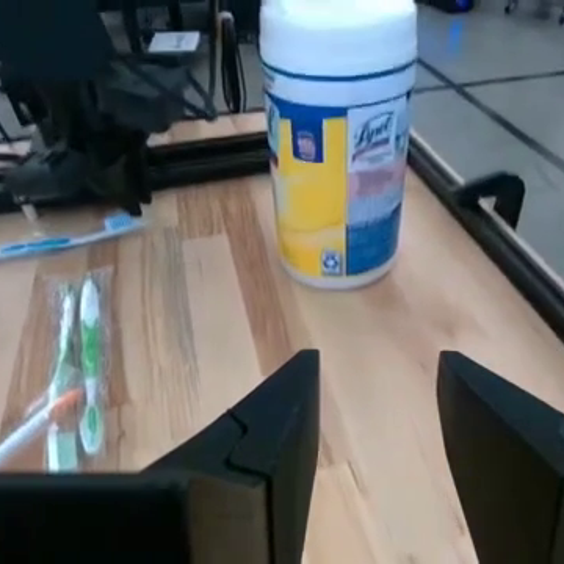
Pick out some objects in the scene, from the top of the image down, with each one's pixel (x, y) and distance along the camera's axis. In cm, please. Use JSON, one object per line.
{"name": "green and white toothbrush", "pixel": [91, 422], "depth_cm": 33.2}
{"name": "green and white toothbrush", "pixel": [60, 444], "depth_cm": 31.4}

